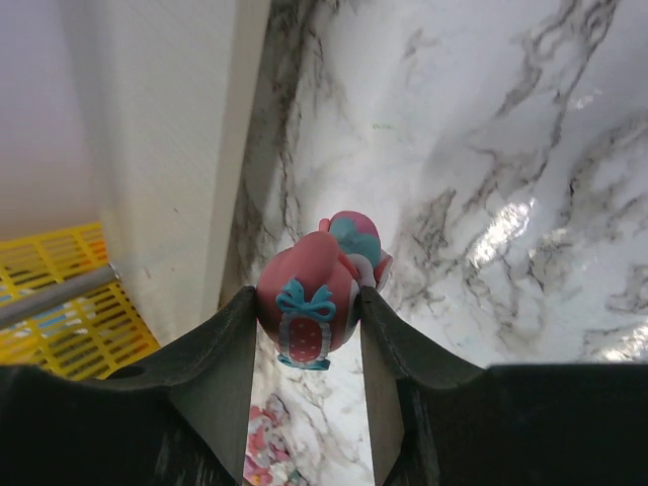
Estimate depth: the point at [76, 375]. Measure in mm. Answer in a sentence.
The camera is separated from the point at [76, 375] by 445 millimeters.
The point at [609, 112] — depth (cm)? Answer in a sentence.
The point at [609, 112] has a depth from the camera of 13.4 centimeters.
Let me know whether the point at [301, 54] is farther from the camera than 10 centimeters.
Yes
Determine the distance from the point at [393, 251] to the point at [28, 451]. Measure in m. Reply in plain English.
Straight-line distance, the point at [393, 251] to the point at [28, 451]: 0.211 meters.
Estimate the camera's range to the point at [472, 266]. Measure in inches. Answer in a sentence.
The distance between the lens and the point at [472, 266] is 7.8 inches.
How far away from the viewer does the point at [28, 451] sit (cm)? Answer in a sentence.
The camera is separated from the point at [28, 451] by 3.0 centimeters.
